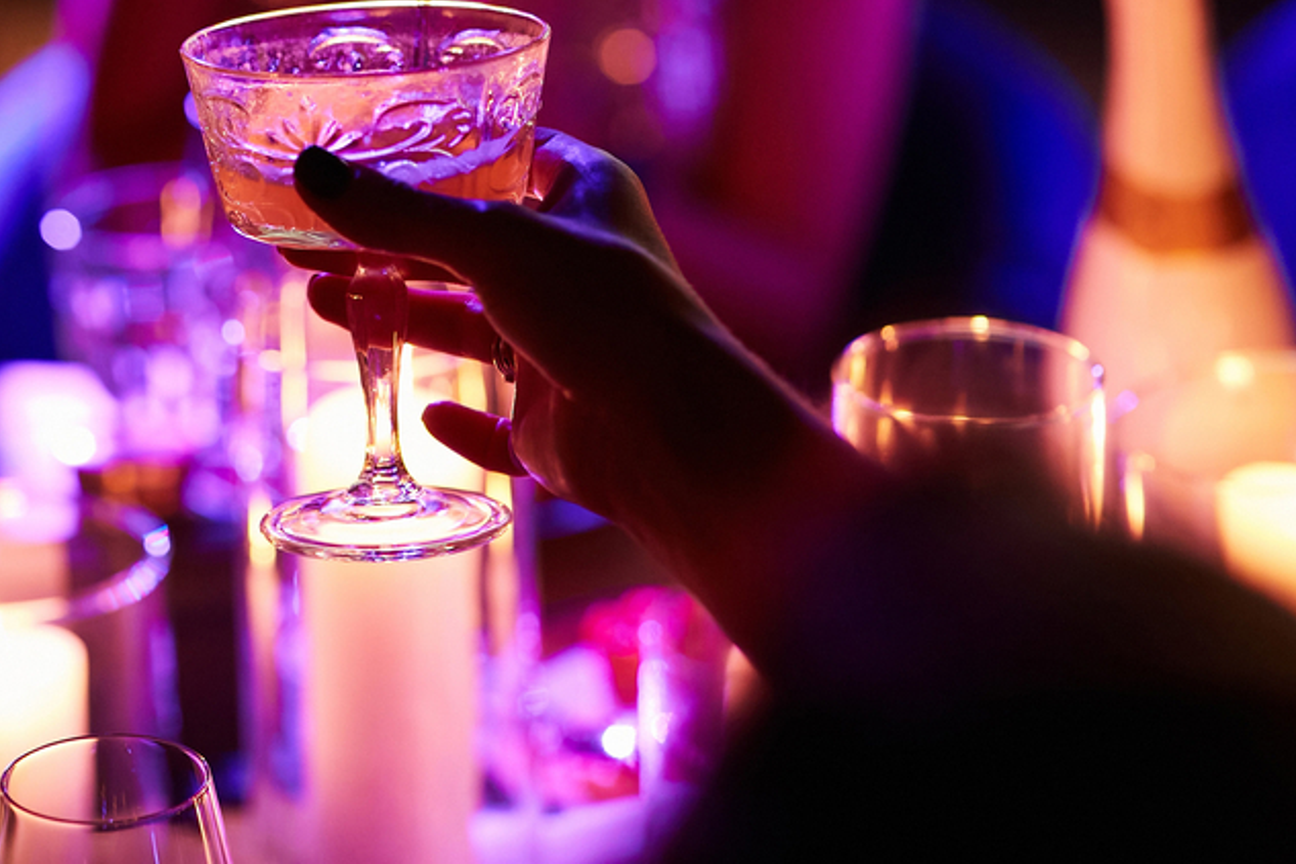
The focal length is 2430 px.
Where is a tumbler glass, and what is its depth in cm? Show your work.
Position in the image: (979, 410)
Opposite edges: (834, 367), (1102, 445)
Span in pixels = sqrt((1102 - 834)^2 + (445 - 367)^2) = 279 px
Actual span: about 7.6 cm
Depth = focal length * actual span / span in pixels = 2430 * 7.6 / 279 = 66.2 cm
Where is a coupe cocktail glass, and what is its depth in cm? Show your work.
Position in the image: (406, 134)
Opposite edges: (365, 3), (381, 559)
Span in pixels = sqrt((381 - 365)^2 + (559 - 3)^2) = 556 px
Actual span: about 13.6 cm
Depth = focal length * actual span / span in pixels = 2430 * 13.6 / 556 = 59.4 cm
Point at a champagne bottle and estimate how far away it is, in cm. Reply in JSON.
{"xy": [1168, 144], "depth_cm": 84.0}
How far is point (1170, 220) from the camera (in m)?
0.847
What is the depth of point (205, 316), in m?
0.996
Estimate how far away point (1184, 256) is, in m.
0.848
